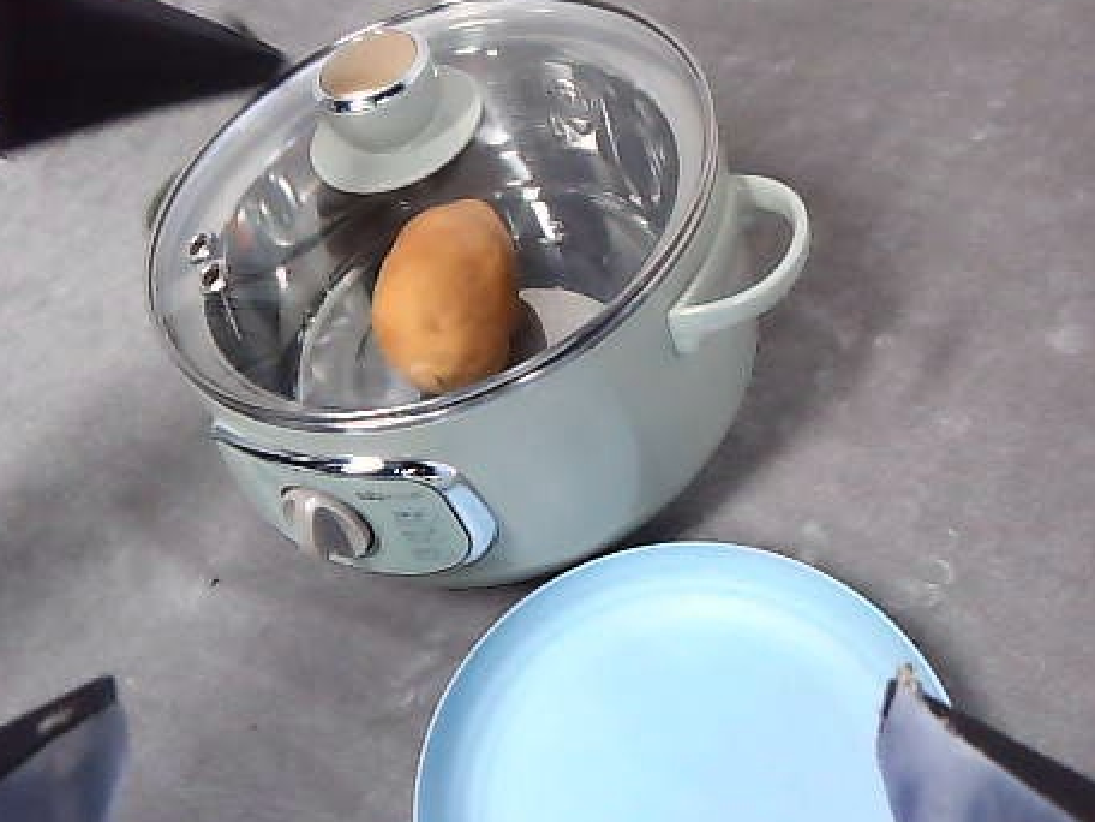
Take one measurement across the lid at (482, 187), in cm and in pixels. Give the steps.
Physical size: about 23.3 cm
Edge pixels: (164, 333), (703, 87)
Size in the image = sqrt((703 - 164)^2 + (333 - 87)^2) = 592 px
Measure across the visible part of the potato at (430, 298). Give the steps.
Physical size: about 6.3 cm
Edge pixels: (373, 305), (516, 289)
Size in the image = sqrt((516 - 373)^2 + (305 - 289)^2) = 144 px
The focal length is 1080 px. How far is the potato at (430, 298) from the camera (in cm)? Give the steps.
Distance from the camera = focal length * physical size / size in the image = 1080 * 6.3 / 144 = 47.2 cm
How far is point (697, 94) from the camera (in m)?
0.41
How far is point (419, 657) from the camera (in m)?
0.48
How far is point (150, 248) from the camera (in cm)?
45.9
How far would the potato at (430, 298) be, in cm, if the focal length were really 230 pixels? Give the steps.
Distance from the camera = focal length * physical size / size in the image = 230 * 6.3 / 144 = 10.1 cm
